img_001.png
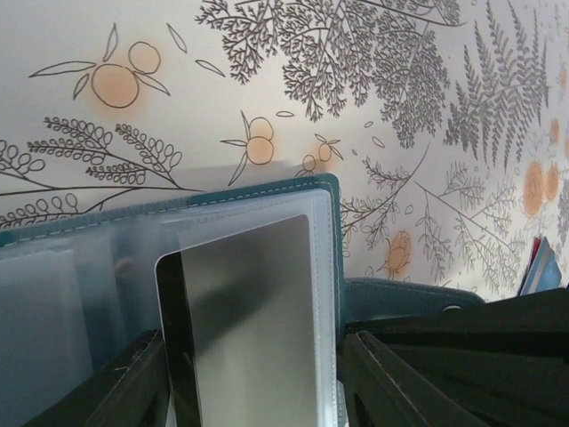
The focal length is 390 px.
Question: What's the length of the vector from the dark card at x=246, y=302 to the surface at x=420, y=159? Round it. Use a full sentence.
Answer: A straight line from the dark card at x=246, y=302 to the surface at x=420, y=159 would be 12 centimetres long.

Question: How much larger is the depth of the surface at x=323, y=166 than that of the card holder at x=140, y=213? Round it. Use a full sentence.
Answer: Subtracting the depth of the card holder at x=140, y=213 from that of the surface at x=323, y=166 gives 5 centimetres.

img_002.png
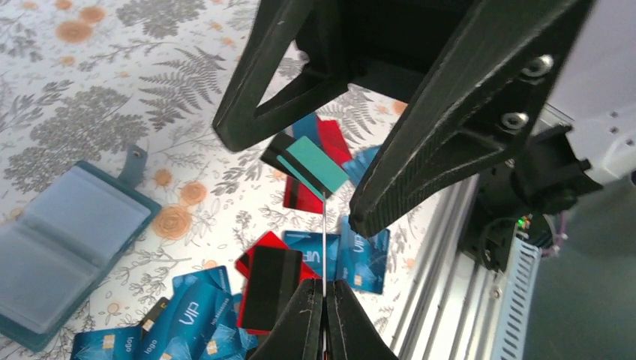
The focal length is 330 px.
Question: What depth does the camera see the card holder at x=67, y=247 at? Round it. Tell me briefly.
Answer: The card holder at x=67, y=247 sits 30 centimetres from the camera.

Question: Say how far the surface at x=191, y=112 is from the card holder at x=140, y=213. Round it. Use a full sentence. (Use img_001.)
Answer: The distance of the surface at x=191, y=112 from the card holder at x=140, y=213 is about 3 centimetres.

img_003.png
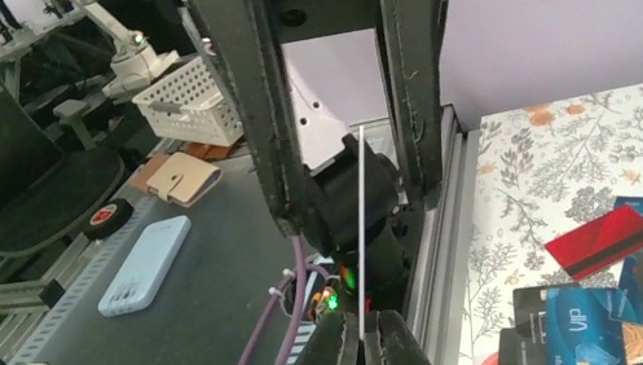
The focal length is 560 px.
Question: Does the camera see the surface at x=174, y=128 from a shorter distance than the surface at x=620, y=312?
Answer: Nope

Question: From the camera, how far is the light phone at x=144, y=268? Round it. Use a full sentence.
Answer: Measured from the camera, the light phone at x=144, y=268 is 71 centimetres away.

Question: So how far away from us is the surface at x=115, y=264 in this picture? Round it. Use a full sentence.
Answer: In this image, the depth of the surface at x=115, y=264 is roughly 78 centimetres.

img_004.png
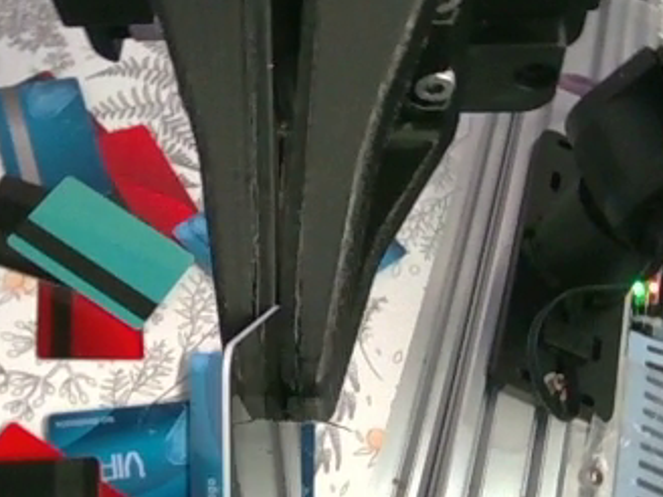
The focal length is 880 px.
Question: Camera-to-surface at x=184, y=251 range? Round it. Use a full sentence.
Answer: The camera is separated from the surface at x=184, y=251 by 47 centimetres.

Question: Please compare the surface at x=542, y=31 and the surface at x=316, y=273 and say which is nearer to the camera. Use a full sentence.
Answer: Depth-wise, of the surface at x=542, y=31 and the surface at x=316, y=273, the nearer is the surface at x=316, y=273.

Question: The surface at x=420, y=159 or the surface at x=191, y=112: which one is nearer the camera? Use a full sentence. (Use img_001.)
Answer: Comparing the surface at x=420, y=159 and the surface at x=191, y=112, the smaller distance from the camera belongs to the surface at x=191, y=112.

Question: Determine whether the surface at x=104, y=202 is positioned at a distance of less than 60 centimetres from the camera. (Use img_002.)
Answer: Yep

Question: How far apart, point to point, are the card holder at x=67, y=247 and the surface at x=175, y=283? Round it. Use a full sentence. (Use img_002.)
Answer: Between the card holder at x=67, y=247 and the surface at x=175, y=283, the distance is 10 centimetres.

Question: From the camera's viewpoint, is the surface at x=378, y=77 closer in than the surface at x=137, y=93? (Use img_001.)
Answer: Nope

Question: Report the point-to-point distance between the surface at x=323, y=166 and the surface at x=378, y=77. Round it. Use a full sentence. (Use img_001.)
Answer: From the surface at x=323, y=166 to the surface at x=378, y=77 it is 5 centimetres.

